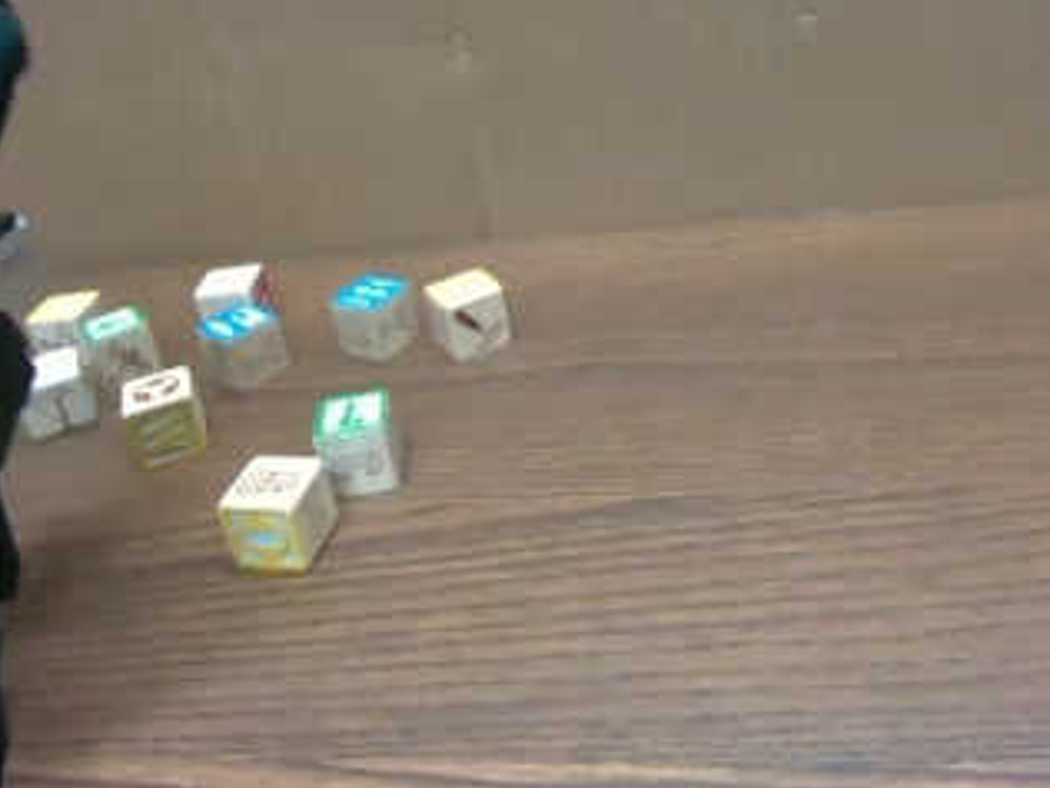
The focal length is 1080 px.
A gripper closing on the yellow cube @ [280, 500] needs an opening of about 0.043 m.
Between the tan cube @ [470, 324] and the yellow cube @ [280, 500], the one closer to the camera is the yellow cube.
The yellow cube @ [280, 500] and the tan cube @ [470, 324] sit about 0.152 m from each other.
